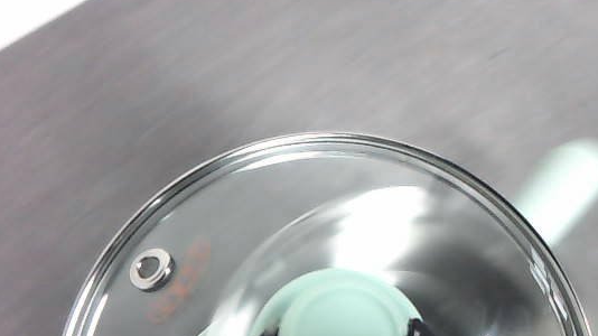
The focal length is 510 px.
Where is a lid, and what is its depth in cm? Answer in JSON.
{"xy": [404, 239], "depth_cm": 17.7}
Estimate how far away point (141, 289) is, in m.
0.155
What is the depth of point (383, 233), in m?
0.177
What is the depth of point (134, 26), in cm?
43.5
